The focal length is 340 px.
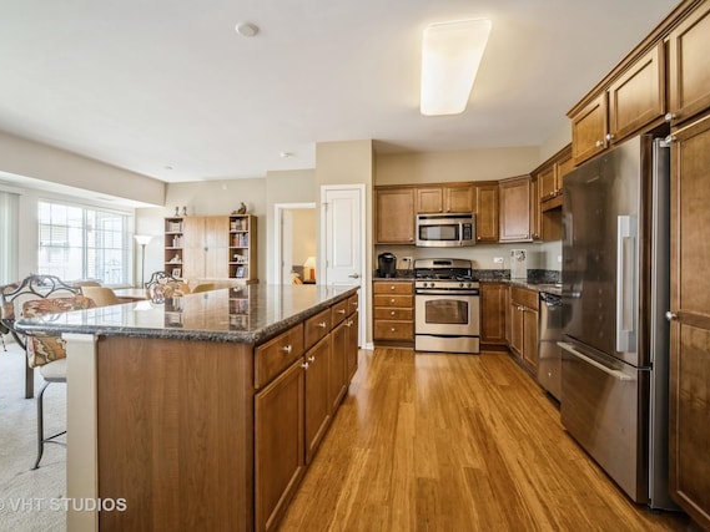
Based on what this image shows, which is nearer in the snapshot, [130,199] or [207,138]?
[207,138]

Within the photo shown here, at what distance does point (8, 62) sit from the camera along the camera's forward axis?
2630 mm

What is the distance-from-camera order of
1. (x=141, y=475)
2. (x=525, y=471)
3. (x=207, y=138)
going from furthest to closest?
(x=207, y=138)
(x=525, y=471)
(x=141, y=475)

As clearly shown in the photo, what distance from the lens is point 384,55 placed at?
2577 mm

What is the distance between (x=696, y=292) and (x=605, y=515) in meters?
1.04

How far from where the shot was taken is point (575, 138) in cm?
240

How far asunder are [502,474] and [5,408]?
3.51m

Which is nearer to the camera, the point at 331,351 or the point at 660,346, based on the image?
the point at 660,346

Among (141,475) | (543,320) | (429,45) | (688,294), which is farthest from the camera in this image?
(543,320)

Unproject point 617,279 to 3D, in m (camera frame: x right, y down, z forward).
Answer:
(1.25, 0.07, 1.65)

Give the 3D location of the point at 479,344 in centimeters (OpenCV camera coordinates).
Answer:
(155, 98, 426)

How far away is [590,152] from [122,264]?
310 inches

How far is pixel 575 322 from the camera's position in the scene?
2099 millimetres

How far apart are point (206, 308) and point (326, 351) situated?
72 cm

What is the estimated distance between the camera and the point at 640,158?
5.12 feet

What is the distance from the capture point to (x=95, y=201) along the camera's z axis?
6142mm

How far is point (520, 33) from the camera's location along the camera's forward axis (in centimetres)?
234

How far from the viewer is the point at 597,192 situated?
1.87m

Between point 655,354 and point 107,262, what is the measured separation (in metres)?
8.02

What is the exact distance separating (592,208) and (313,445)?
2.01 meters

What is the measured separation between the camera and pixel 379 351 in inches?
167

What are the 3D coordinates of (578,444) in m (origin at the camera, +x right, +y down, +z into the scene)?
(1.36, 1.09, 2.09)
